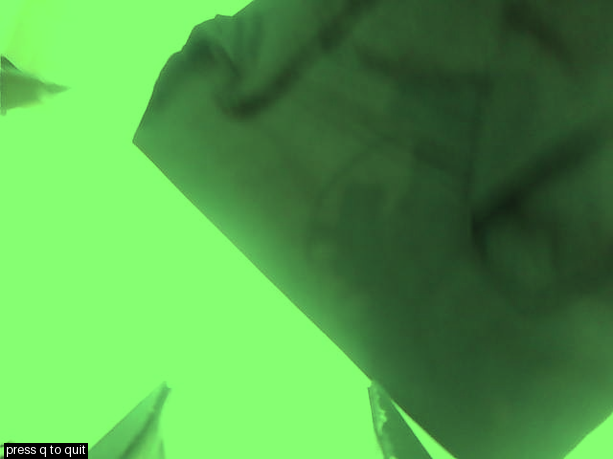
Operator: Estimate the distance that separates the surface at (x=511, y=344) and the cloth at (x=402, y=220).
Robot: 100 millimetres
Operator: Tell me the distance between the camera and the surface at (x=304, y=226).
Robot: 346 millimetres
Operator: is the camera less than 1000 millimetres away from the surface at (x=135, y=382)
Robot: Yes
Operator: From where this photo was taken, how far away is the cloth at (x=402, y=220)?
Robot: 294 millimetres
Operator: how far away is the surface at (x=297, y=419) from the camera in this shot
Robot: 338 millimetres
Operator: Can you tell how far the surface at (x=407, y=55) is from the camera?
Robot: 316 millimetres
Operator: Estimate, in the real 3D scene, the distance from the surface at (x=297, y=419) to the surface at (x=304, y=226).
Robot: 150 millimetres
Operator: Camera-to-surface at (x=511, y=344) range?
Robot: 245 millimetres
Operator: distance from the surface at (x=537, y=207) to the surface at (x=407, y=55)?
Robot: 146 millimetres
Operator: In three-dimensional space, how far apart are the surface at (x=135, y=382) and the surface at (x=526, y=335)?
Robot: 390 millimetres
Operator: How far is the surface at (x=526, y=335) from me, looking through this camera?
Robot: 240 millimetres
